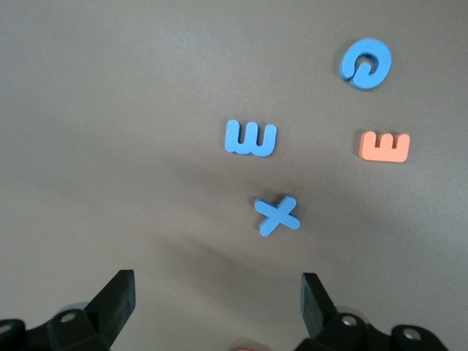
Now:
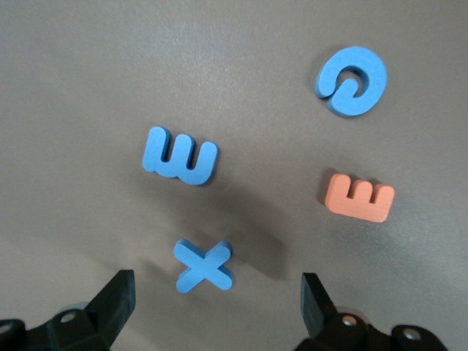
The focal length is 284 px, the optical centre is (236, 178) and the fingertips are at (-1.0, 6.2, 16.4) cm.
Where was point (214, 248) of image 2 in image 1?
[283, 200]
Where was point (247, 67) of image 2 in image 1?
[288, 66]
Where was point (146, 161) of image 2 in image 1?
[228, 146]
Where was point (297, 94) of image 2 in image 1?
[327, 79]
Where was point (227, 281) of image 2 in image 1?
[297, 223]
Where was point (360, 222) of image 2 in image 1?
[387, 164]
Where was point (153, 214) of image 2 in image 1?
[236, 183]
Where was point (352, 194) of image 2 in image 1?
[379, 144]
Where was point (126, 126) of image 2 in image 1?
[208, 123]
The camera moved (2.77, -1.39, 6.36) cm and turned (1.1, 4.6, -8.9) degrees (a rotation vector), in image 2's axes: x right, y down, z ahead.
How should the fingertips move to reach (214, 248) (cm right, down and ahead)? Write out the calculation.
Match in image 1: (283, 200)
Lens distortion: small
Corrected for the turn = (283, 200) rotated by (-1.1, -4.6, 8.9) degrees = (256, 210)
Shift in x = 256 - 214 = 42 px
Pixels from centre = 256 - 236 = 20 px
Depth = (focal length · move right - pixels from centre · move ahead) / shift = (284 · 2.77 - 20 · 6.36) / 42 = (786.68 - 127.2) / 42 = 659.48 / 42 = 15.7 cm
Right of the camera = (x - centre x) · depth / focal length = (214 - 236) · 15.7 / 284 = -1.2 cm
Down from the camera = (y - centre y) · depth / focal length = (248 - 178) · 15.7 / 284 = 3.9 cm
Offset = (right, down, depth) - fingertips = (-1.2, 3.9, 15.7) - (-1.0, 6.2, 16.4) = (-0.2, -2.3, -0.7) cm
Between the fingers? no
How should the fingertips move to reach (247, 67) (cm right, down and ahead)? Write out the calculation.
Match in image 1: (288, 66)
Lens distortion: small
Corrected for the turn = (288, 66) rotated by (-1.1, -4.6, 8.9) degrees = (280, 81)
Shift in x = 280 - 247 = 33 px
Pixels from centre = 280 - 236 = 44 px
Depth = (focal length · move right - pixels from centre · move ahead) / shift = (284 · 2.77 - 44 · 6.36) / 33 = (786.68 - 279.84) / 33 = 506.84 / 33 = 15.4 cm
Right of the camera = (x - centre x) · depth / focal length = (247 - 236) · 15.4 / 284 = 0.6 cm
Down from the camera = (y - centre y) · depth / focal length = (67 - 178) · 15.4 / 284 = -6.0 cm
Offset = (right, down, depth) - fingertips = (0.6, -6.0, 15.4) - (-1.0, 6.2, 16.4) = (1.6, -12.2, -1.0) cm
Between the fingers? no
